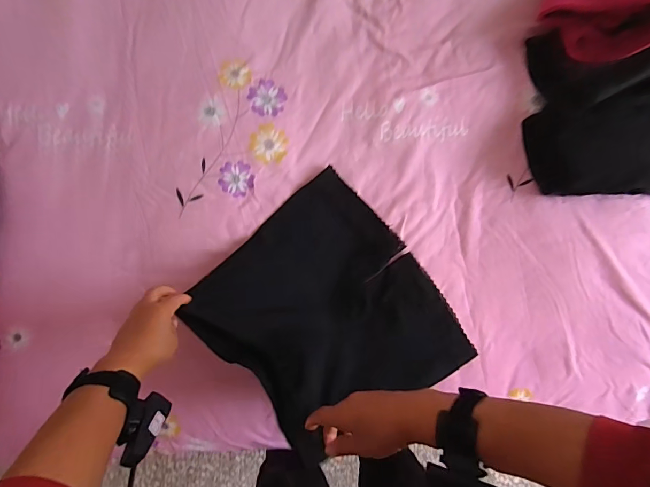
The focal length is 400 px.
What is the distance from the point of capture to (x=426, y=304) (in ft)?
2.301

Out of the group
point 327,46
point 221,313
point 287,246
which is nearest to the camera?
point 221,313

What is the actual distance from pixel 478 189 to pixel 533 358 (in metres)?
0.314

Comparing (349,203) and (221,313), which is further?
(349,203)

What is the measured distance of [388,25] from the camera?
0.748 meters

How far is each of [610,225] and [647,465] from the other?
23.03 inches

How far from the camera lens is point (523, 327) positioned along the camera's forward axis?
0.705 metres

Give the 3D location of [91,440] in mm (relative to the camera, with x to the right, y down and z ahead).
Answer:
(-201, 170, 343)

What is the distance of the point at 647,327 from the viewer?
707 millimetres

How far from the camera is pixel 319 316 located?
0.670m

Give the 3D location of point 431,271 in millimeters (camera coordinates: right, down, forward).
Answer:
(189, 50, 713)

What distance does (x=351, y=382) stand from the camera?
631mm

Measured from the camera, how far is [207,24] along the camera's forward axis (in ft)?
2.375

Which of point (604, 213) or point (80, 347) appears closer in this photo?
point (80, 347)

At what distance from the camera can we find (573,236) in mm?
722

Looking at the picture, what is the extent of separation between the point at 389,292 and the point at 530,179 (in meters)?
0.339

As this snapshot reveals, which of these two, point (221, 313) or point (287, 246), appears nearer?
point (221, 313)

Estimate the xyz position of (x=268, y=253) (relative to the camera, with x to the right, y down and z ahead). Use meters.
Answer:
(-0.093, 0.016, 0.659)

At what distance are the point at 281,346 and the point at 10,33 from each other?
716 millimetres

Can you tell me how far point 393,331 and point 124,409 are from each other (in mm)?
429

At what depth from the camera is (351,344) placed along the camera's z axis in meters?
0.662

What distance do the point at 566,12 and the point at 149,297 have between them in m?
0.809

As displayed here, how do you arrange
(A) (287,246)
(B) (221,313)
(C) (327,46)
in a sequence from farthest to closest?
(C) (327,46) > (A) (287,246) > (B) (221,313)
